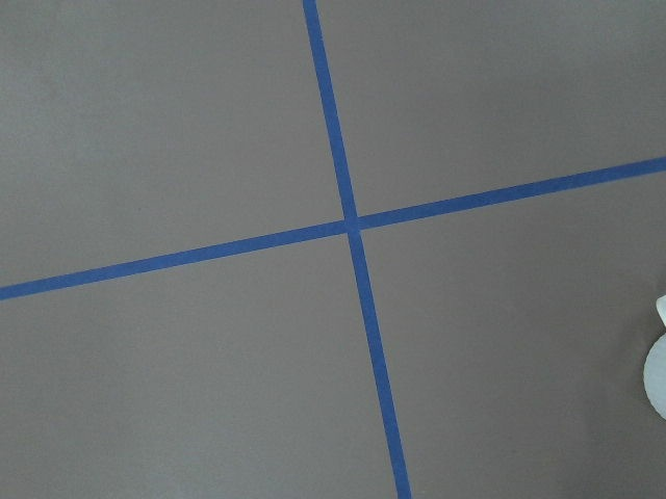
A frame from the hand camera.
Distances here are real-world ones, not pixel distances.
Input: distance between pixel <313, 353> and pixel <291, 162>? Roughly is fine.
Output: around 14 centimetres
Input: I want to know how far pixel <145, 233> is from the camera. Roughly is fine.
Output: around 37 centimetres
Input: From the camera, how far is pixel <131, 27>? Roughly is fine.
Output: around 38 centimetres
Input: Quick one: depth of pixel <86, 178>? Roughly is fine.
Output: around 38 centimetres
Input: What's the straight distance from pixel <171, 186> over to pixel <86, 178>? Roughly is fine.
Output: around 7 centimetres
